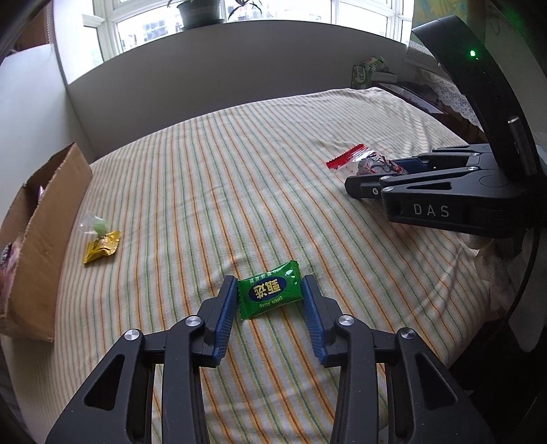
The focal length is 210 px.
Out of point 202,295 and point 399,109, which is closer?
point 202,295

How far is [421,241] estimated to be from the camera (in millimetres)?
135

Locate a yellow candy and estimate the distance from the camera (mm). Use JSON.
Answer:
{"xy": [101, 247], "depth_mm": 139}

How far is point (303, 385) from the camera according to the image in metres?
0.088

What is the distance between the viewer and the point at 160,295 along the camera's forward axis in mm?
122

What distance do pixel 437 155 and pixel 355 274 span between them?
12.1cm

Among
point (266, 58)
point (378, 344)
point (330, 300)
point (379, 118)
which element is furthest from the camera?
point (266, 58)

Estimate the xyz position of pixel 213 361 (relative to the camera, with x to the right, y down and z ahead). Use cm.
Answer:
(-2.0, 4.8, 6.2)

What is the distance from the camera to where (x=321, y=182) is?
0.598ft

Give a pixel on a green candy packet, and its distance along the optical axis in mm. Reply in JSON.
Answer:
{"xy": [270, 293], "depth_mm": 113}

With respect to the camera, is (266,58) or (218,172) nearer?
(218,172)

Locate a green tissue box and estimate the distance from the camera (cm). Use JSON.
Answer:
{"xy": [368, 70], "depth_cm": 60.4}

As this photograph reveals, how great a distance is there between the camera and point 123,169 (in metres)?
0.219

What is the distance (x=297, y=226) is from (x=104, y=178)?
262 millimetres

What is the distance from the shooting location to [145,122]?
1.850ft

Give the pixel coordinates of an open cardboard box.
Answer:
(38, 232)

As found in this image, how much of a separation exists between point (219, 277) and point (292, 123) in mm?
220

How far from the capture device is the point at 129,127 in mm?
550

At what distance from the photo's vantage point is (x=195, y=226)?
6.22 inches

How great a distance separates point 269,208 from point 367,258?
8.2 cm

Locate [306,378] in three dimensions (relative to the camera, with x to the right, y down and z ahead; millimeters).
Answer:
(20, 82, 91)

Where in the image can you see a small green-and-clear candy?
(96, 226)
